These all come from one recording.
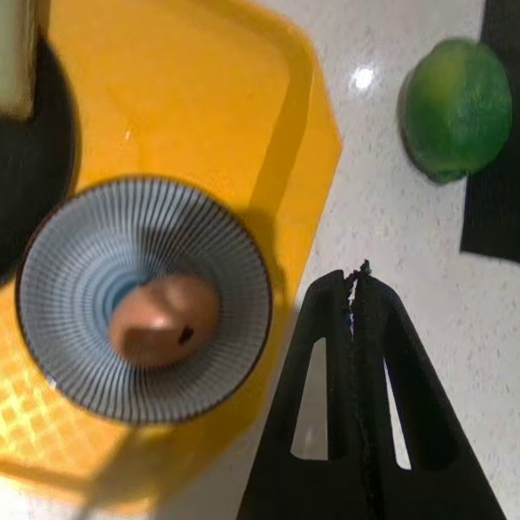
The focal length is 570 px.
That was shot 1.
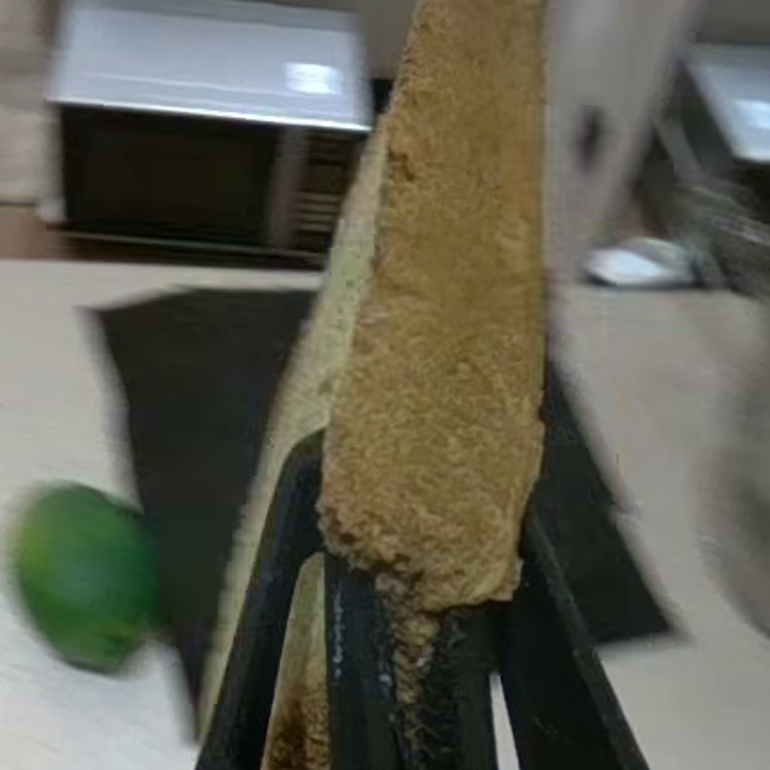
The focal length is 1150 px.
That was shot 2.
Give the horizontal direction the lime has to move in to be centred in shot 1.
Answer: Left.
